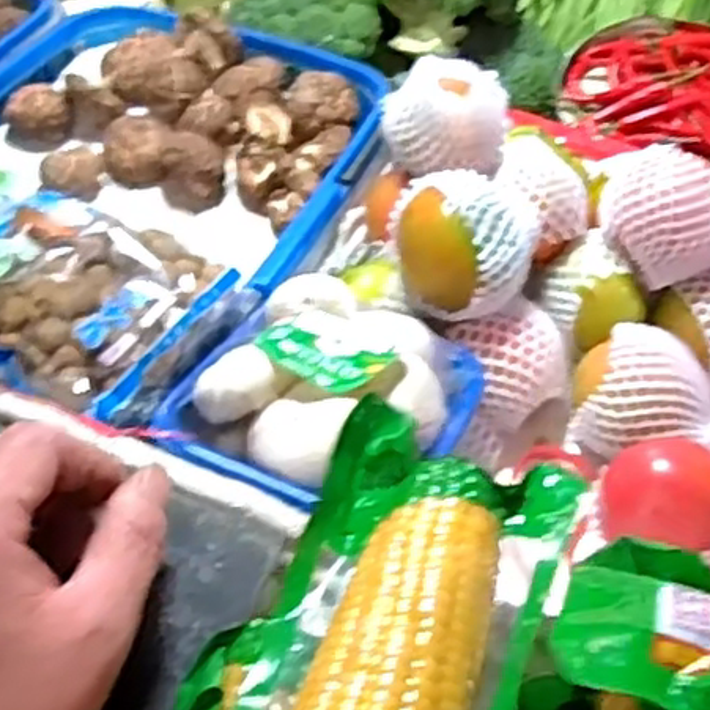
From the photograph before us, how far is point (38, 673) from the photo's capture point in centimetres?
30.8

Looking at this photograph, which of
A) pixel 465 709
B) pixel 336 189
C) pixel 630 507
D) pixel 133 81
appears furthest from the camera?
pixel 133 81

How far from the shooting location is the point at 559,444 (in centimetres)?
55.2

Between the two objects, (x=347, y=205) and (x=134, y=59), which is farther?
(x=134, y=59)

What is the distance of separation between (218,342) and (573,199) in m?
0.214

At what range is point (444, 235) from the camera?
506 mm

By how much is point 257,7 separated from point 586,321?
1.159ft

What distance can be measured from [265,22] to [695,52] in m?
0.342

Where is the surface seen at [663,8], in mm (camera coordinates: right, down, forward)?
(324, -365, 984)

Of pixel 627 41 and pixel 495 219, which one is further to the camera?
pixel 627 41

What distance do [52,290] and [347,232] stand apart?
0.197 meters

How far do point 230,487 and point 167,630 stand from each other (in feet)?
0.186

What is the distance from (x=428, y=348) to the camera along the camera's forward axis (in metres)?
0.485

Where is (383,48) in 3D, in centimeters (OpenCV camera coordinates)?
(2.3, -24.9, 78.1)

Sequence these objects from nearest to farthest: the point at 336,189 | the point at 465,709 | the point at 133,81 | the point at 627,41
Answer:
the point at 465,709 → the point at 336,189 → the point at 133,81 → the point at 627,41

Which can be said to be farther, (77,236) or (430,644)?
(77,236)

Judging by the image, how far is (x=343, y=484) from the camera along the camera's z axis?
364mm

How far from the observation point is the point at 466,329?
0.529 m

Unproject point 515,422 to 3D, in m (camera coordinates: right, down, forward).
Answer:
(0.087, 0.035, 0.534)

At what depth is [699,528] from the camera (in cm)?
46.5

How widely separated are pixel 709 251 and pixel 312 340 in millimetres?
233

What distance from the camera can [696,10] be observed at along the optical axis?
3.224 ft

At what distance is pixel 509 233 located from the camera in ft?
1.695
